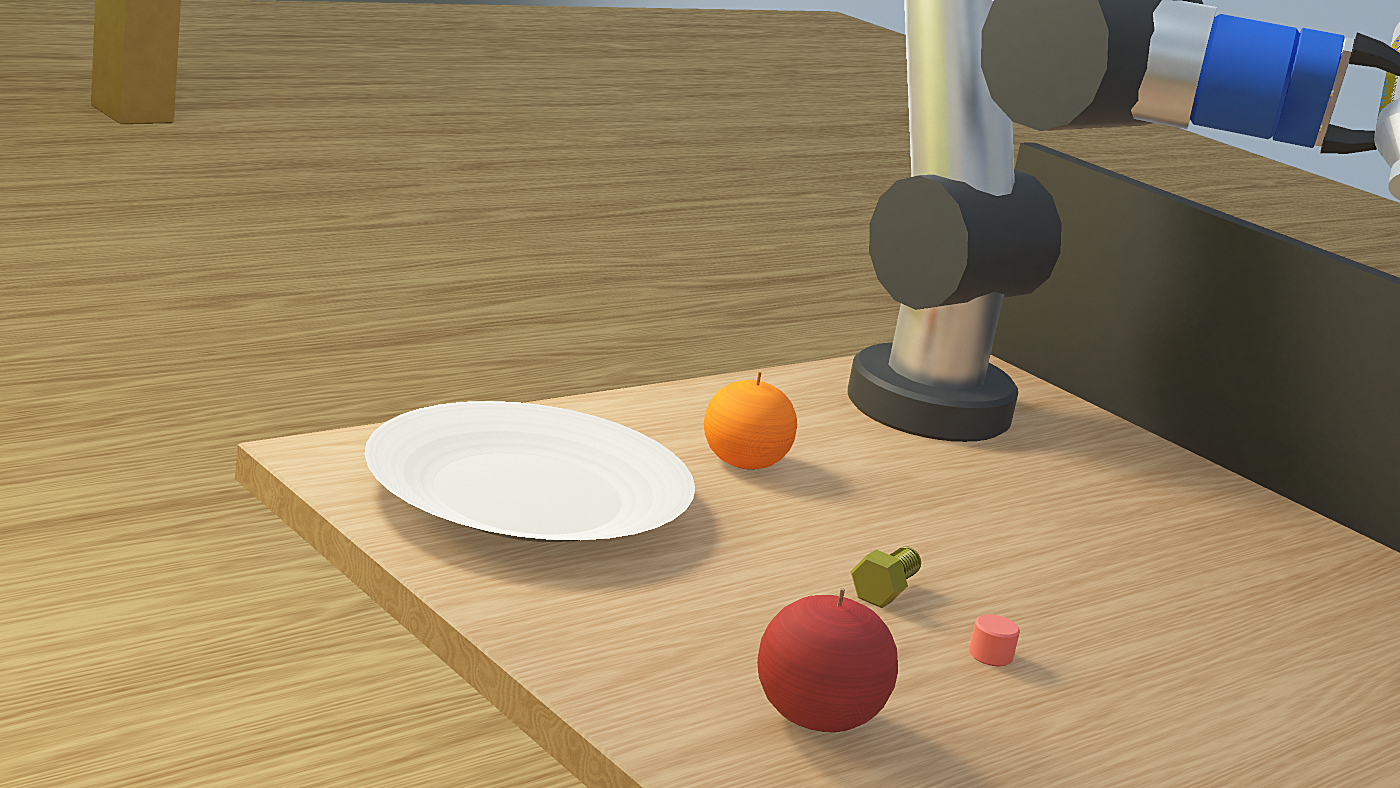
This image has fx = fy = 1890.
Operator: Tell me the distance from the camera to the bolt at (884, 575). Reply in plain English.
Robot: In this image, the depth of the bolt at (884, 575) is roughly 1.21 m.
Operator: Tell me the distance from the camera to the plate at (529, 471). Reply in plain English.
Robot: In this image, the depth of the plate at (529, 471) is roughly 1.32 m.
Operator: Tell me the distance from the camera to pixel (497, 512). Reply in plain English.
Robot: In this image, the depth of pixel (497, 512) is roughly 1.25 m.
Operator: Tell me the distance from the camera to the cylinder at (994, 640). Reply in plain English.
Robot: In this image, the depth of the cylinder at (994, 640) is roughly 1.16 m.
Operator: Tell me the distance from the camera to pixel (1394, 109). Reply in plain English.
Robot: In this image, the depth of pixel (1394, 109) is roughly 1.19 m.
Operator: Tell me the distance from the camera to pixel (1271, 212). Reply in plain English.
Robot: In this image, the depth of pixel (1271, 212) is roughly 5.34 m.
